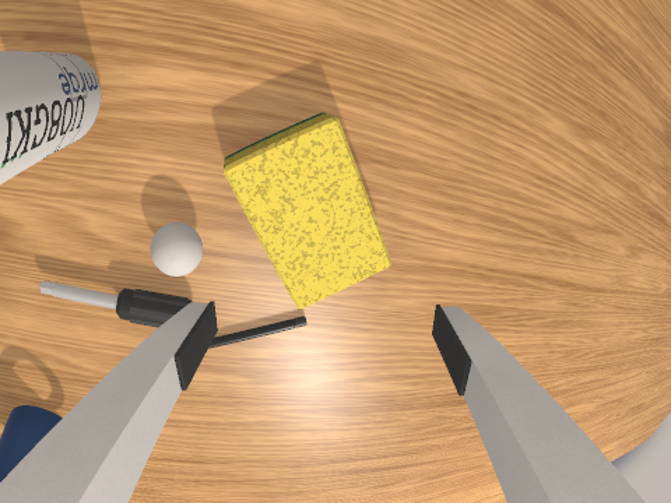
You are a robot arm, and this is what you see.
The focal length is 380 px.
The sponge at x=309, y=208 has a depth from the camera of 0.208 m.
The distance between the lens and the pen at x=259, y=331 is 0.262 m.
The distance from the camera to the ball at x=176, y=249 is 0.195 m.
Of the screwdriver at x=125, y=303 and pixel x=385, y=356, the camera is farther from pixel x=385, y=356.
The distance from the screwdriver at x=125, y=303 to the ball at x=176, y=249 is 0.058 m.
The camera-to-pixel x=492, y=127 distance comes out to 0.244 m.
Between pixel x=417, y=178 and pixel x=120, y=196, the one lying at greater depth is pixel x=417, y=178.
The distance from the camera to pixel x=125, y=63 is 0.170 m.
